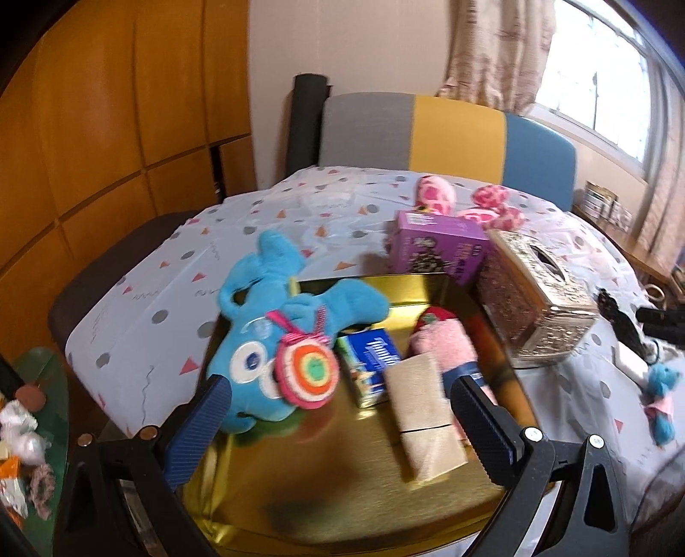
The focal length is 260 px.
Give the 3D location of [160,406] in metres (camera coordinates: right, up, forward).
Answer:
(-0.199, -0.118, 0.224)

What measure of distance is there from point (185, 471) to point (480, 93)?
54.41 inches

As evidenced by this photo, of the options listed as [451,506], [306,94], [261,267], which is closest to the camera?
[451,506]

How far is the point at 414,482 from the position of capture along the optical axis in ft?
0.579

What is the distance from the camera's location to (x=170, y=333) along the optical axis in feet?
1.021

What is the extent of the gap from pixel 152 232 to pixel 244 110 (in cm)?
97.6

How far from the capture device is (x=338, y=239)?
0.477 meters

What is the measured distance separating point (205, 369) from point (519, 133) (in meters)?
1.217

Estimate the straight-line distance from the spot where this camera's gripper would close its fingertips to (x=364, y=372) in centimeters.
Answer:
11.1

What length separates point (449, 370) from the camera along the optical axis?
0.214 metres

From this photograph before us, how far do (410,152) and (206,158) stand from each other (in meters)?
0.888

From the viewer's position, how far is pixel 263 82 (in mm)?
1022

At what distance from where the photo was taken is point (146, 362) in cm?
26.8

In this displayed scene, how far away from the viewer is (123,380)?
0.243 meters

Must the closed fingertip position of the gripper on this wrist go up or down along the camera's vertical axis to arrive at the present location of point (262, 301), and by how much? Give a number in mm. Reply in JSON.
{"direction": "up", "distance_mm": 33}

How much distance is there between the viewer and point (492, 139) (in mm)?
758

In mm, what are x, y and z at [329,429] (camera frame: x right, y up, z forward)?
(-9, -119, 220)

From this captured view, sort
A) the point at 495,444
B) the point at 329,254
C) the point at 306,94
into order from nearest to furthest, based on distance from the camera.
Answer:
the point at 495,444 → the point at 329,254 → the point at 306,94

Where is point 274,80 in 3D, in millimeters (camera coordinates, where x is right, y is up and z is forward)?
(-352, 1166, 1011)

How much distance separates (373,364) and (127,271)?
562 mm

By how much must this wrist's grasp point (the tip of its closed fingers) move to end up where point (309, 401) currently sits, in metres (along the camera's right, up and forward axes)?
(-0.023, -0.043, 0.059)

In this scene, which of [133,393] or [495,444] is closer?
[495,444]

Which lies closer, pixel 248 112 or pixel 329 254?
pixel 329 254

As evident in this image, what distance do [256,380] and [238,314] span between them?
0.068 meters

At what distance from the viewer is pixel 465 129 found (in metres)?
0.778

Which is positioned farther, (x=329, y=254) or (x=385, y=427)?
(x=329, y=254)

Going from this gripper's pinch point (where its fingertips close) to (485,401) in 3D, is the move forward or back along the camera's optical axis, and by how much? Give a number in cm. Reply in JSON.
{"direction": "back", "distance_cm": 4.6}
